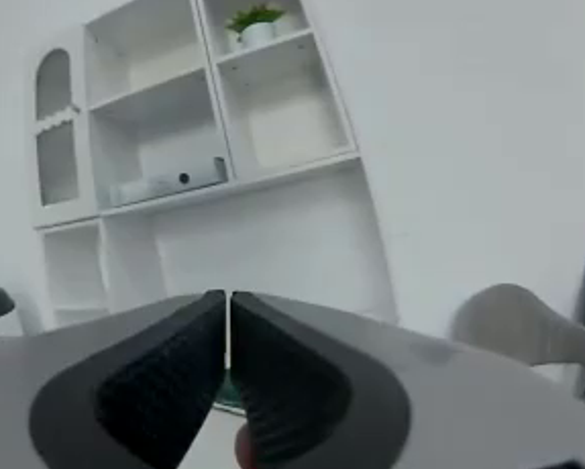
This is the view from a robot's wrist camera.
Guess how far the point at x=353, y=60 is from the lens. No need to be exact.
It's 870 mm away.
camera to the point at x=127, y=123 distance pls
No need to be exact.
It's roughly 916 mm from the lens.
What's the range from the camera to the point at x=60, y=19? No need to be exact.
Around 946 mm.
